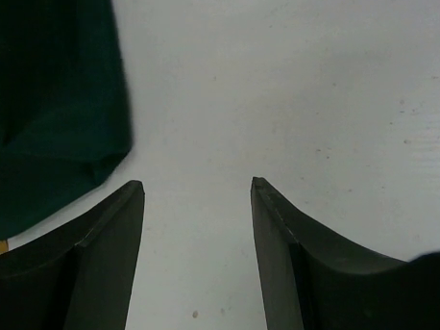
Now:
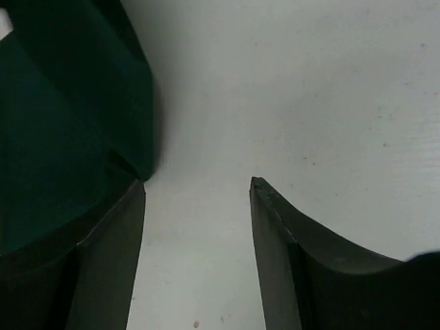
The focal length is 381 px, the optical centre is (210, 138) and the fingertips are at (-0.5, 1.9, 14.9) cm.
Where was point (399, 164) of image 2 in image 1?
[419, 162]
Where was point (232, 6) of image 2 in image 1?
out of view
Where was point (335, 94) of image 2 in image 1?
[353, 85]
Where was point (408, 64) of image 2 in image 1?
[438, 57]
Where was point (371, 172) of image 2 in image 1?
[387, 169]
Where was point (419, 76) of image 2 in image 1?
out of view
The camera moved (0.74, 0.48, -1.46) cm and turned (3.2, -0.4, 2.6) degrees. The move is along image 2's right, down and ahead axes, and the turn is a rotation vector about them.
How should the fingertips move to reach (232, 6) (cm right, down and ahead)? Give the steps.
In image 1: out of view, so can't triangulate
Depth by eye ≈ 32.1 cm
Right of the camera = (x - centre x) · depth / focal length = (232 - 210) · 32.1 / 381 = 1.9 cm
Down from the camera = (y - centre y) · depth / focal length = (6 - 138) · 32.1 / 381 = -11.1 cm
Offset = (right, down, depth) - fingertips = (1.9, -11.1, 32.1) - (-0.5, 1.9, 14.9) = (2.4, -13.0, 17.2) cm
Between the fingers? no
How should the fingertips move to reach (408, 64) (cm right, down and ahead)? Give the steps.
In image 1: (438, 57)
Lens distortion: small
With the camera's turn undone = (438, 57) rotated by (-3.2, 0.4, -2.6) degrees = (436, 69)
Disparity in x = 436 - 408 = 28 px
Pixels from centre = 436 - 210 = 226 px
Depth = (focal length · move right - pixels from centre · move ahead) / disparity = (381 · 0.74 - 226 · (-1.46)) / 28 = (281.94 - (-329.96)) / 28 = 611.9 / 28 = 21.9 cm
Right of the camera = (x - centre x) · depth / focal length = (408 - 210) · 21.9 / 381 = 11.4 cm
Down from the camera = (y - centre y) · depth / focal length = (64 - 138) · 21.9 / 381 = -4.3 cm
Offset = (right, down, depth) - fingertips = (11.4, -4.3, 21.9) - (-0.5, 1.9, 14.9) = (11.9, -6.2, 7.0) cm
Between the fingers? no
